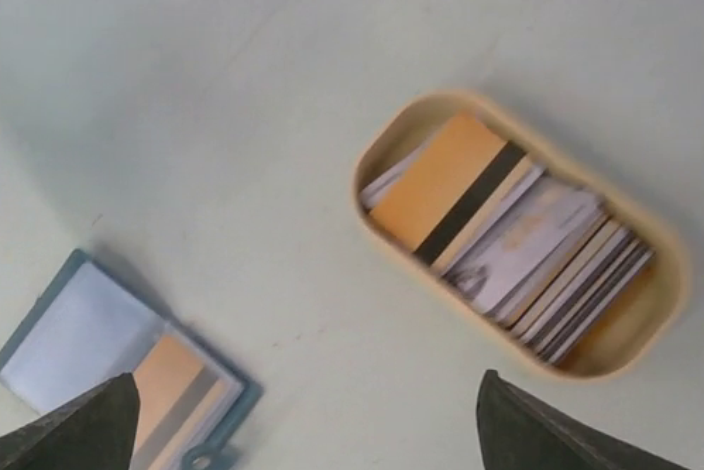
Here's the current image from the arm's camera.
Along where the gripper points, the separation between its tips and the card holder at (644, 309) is 13.9 cm.
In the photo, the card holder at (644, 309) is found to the right of the gripper.
